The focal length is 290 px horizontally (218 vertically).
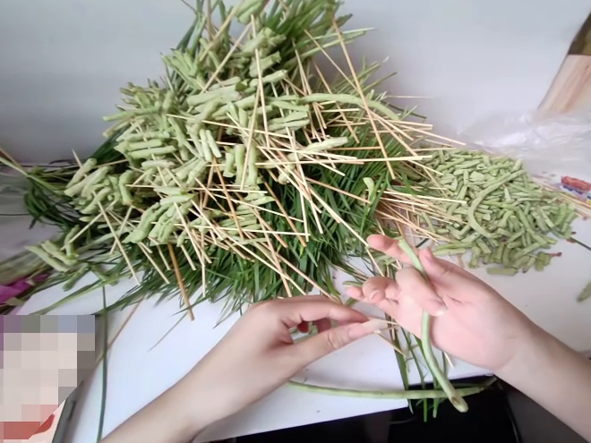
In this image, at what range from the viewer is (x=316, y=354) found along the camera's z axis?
184mm

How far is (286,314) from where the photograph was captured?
199mm

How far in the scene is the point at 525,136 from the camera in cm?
41.3

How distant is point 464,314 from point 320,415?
189mm

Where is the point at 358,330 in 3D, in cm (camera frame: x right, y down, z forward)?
(4.4, 10.1, 19.0)

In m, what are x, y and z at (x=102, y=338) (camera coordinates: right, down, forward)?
(-0.190, 0.164, 0.357)

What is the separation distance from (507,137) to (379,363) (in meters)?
0.517

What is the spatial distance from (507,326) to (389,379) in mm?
163

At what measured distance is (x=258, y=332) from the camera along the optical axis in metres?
0.193

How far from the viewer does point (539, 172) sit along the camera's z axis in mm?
491

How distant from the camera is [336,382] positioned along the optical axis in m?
0.265

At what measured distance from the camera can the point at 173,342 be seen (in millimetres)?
342

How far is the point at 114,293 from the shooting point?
0.406 m

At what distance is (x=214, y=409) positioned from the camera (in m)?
0.173

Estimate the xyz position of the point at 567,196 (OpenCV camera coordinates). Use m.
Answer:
(0.488, -0.064, 0.408)
